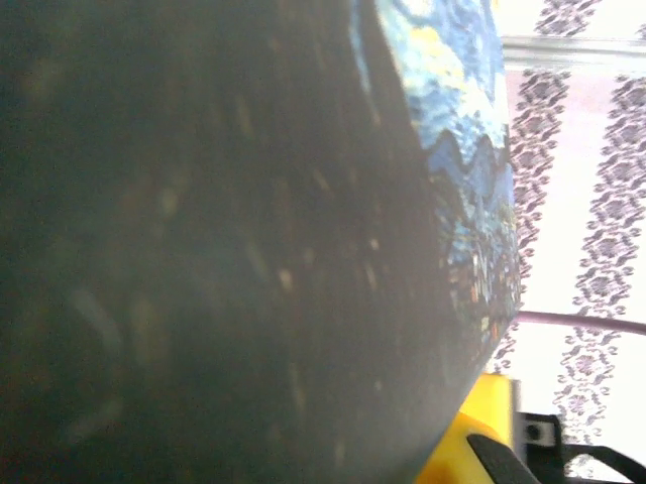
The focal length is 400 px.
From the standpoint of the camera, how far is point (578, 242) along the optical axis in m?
0.61

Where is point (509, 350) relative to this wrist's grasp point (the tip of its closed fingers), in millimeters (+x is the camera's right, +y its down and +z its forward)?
(300, 130, 522)

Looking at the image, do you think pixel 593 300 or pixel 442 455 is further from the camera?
pixel 593 300

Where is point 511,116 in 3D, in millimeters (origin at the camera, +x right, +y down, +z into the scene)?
(326, -216, 659)

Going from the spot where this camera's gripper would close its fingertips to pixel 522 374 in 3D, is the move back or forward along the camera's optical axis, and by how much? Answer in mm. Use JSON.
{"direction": "forward", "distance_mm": 513}

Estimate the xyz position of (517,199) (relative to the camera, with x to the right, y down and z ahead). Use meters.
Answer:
(0.326, -0.075, 0.641)

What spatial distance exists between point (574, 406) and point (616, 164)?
373mm

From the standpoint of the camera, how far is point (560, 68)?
2.103 feet

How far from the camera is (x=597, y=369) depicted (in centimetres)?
58.0

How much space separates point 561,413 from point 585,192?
1.117 feet

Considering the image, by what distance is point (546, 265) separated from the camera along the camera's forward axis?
2.022 feet

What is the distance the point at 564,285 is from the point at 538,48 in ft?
1.26

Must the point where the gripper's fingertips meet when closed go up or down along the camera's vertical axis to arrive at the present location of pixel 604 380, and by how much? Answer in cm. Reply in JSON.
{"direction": "down", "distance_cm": 16.4}

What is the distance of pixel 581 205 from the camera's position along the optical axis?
61.3 cm

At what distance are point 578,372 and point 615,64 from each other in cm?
47.9

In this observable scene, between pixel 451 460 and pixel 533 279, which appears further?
pixel 533 279

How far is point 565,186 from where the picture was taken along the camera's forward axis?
0.62 meters

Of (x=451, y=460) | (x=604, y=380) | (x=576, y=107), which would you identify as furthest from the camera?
(x=576, y=107)

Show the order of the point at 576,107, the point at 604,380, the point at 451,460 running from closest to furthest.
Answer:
1. the point at 451,460
2. the point at 604,380
3. the point at 576,107

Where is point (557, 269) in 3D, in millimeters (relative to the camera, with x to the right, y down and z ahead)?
(375, 38, 612)

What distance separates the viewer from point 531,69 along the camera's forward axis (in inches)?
25.83

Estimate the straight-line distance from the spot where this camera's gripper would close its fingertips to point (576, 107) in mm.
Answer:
728

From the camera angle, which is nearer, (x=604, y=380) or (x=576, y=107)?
(x=604, y=380)

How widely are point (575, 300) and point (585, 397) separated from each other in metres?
0.14

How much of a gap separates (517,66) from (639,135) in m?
0.21

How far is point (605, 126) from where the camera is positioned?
24.28 inches

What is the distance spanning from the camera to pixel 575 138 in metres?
0.63
